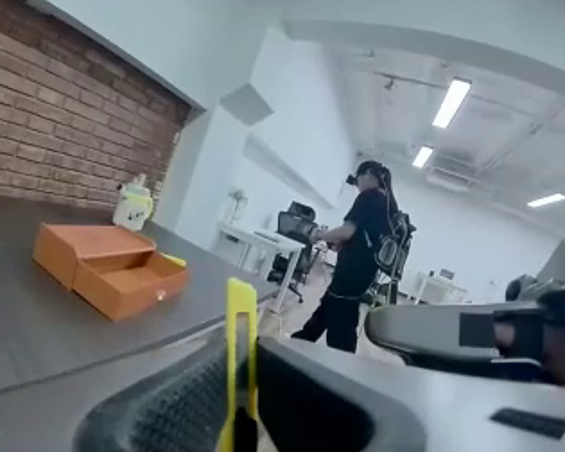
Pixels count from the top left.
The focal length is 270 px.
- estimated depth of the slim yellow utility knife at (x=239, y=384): 9.9 centimeters
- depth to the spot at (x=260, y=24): 133.1 centimeters
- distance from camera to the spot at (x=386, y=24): 121.8 centimeters
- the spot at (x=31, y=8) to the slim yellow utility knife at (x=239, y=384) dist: 124.5 centimeters
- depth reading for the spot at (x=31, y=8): 52.0 centimeters
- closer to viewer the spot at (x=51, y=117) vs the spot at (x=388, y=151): The spot at (x=51, y=117)
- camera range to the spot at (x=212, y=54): 129.9 centimeters
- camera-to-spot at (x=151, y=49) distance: 94.9 centimeters
